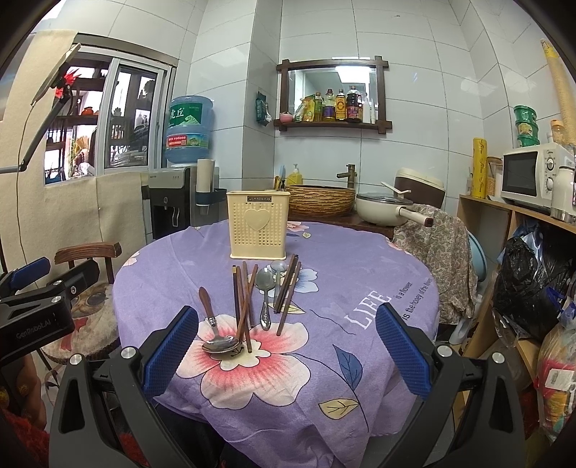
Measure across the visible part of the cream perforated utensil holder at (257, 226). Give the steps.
Actual span ≈ 13.1 cm
Opposite edges: (229, 225), (286, 225)
Span in pixels = 286 - 229 = 57 px
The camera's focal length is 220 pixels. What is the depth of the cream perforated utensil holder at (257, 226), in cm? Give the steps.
Distance = focal length × actual span / span in pixels = 220 × 13.1 / 57 = 50.6 cm
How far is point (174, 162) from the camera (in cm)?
105.0
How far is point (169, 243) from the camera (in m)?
0.599
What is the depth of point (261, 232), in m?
0.502
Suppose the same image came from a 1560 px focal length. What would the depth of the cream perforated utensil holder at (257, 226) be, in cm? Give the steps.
Distance = focal length × actual span / span in pixels = 1560 × 13.1 / 57 = 358.5 cm
